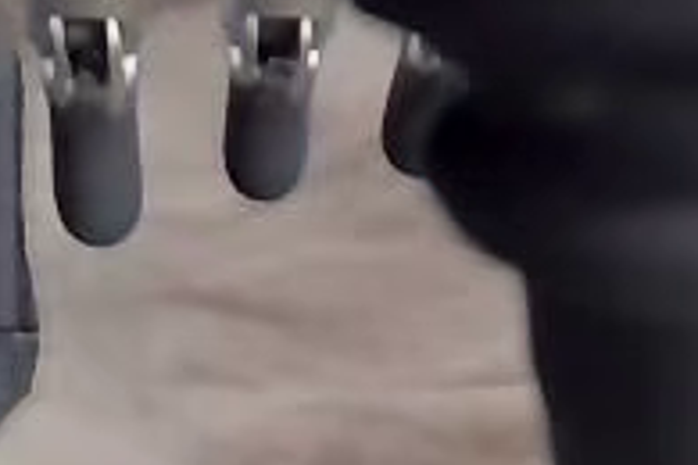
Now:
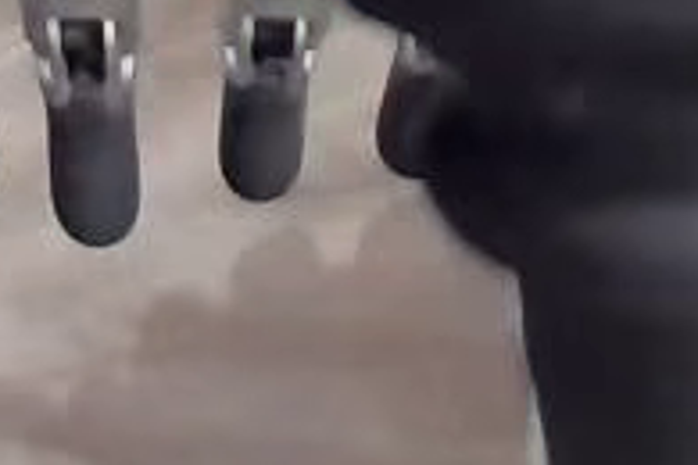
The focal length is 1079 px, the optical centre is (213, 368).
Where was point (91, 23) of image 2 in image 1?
on the gripper
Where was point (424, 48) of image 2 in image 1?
on the gripper
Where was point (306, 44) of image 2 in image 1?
on the gripper
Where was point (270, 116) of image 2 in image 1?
on the gripper
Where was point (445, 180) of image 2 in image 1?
on the gripper
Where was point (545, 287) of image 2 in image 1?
on the gripper
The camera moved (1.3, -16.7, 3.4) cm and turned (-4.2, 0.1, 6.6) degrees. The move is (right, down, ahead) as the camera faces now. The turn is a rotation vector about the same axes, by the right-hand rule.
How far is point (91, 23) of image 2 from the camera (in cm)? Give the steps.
Same point in image 1: it moves with the camera, so can't triangulate
Depth by eye ≈ 13.5 cm
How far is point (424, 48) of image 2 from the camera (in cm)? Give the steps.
Same point in image 1: it moves with the camera, so can't triangulate
Depth by eye ≈ 6.2 cm
